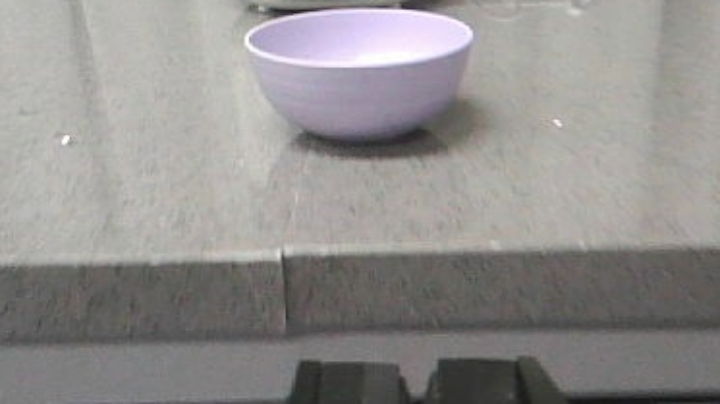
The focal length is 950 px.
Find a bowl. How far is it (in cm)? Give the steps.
Location: (354, 76)
Edges: (255, 74), (462, 74)
Apparent size = 462 - 255 = 207 px
Actual size ≈ 11.6 cm
Distance from the camera = focal length * actual size / apparent size = 950 * 11.6 / 207 = 53.2 cm
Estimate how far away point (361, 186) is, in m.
0.499
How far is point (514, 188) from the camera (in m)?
0.494
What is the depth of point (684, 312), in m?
0.448
